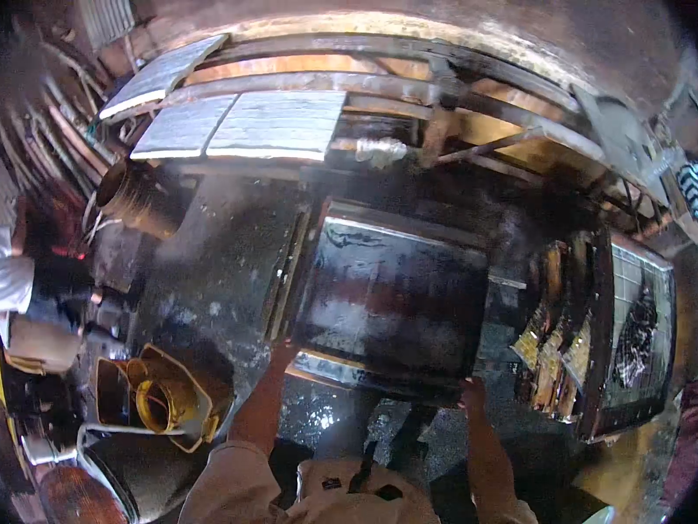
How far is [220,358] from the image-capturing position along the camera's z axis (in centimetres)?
129.6

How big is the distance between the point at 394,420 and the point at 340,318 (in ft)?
2.537

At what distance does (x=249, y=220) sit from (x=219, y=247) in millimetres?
241

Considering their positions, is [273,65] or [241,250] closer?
[273,65]

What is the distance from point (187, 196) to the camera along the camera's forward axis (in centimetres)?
150.1

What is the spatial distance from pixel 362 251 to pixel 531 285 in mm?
1040

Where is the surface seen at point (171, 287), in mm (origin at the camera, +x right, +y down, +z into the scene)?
(-1101, 156, 1403)

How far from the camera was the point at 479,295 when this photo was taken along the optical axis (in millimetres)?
728

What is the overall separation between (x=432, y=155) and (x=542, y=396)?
88.1cm

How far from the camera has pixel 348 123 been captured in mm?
1298

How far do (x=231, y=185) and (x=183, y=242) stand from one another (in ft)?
1.548

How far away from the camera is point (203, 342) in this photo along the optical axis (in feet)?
4.368

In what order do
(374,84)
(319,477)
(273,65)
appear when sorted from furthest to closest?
(273,65) → (374,84) → (319,477)

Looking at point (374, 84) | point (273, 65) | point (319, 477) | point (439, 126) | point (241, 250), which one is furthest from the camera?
point (241, 250)

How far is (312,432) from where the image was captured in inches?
47.17

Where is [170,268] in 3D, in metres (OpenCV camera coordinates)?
(-1.125, 0.041, 1.433)

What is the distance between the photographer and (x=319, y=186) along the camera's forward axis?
4.119 ft

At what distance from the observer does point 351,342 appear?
0.710 meters

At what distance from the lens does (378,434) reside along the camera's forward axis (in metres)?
1.136

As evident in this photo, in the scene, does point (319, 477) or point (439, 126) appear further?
point (439, 126)

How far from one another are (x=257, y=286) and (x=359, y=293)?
840mm

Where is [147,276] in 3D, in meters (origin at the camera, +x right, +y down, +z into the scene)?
(-1.341, 0.094, 1.430)
